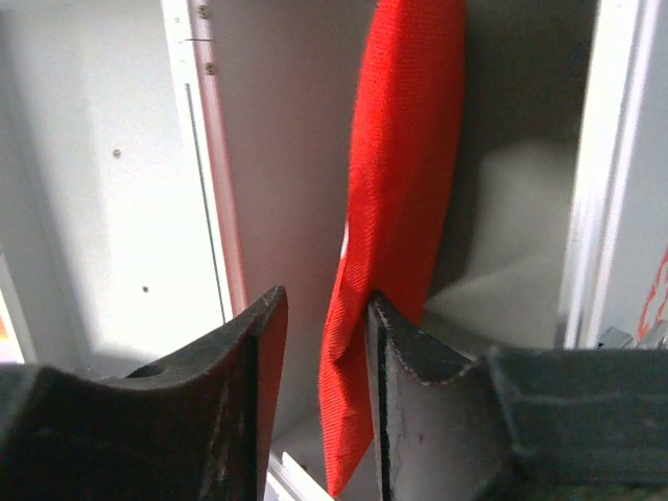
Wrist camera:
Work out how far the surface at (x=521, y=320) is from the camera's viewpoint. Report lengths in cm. About 21.2 cm.
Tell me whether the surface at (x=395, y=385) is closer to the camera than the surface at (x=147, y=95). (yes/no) Yes.
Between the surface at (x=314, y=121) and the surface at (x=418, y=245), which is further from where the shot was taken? The surface at (x=314, y=121).
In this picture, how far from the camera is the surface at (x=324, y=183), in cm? About 22.4 cm.
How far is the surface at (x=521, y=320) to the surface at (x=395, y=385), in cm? About 15.9 cm.
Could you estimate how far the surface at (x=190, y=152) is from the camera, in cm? About 18.3 cm.
